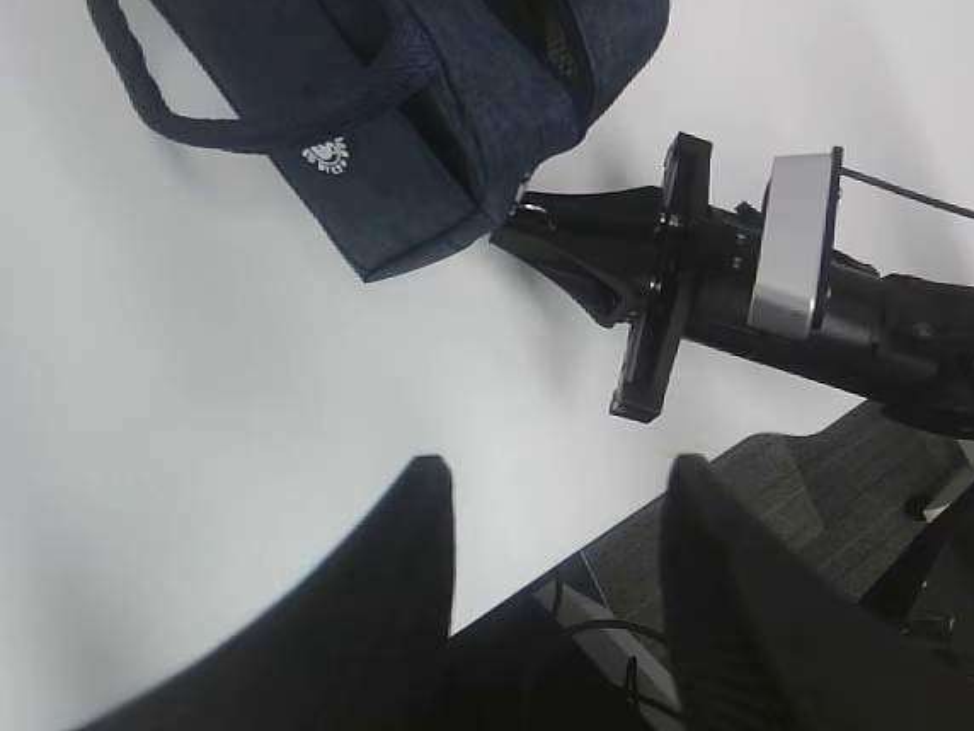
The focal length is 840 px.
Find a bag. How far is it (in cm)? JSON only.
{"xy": [406, 58], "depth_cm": 27.2}
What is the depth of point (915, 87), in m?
0.664
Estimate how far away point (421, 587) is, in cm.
9.6
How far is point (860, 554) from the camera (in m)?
1.677
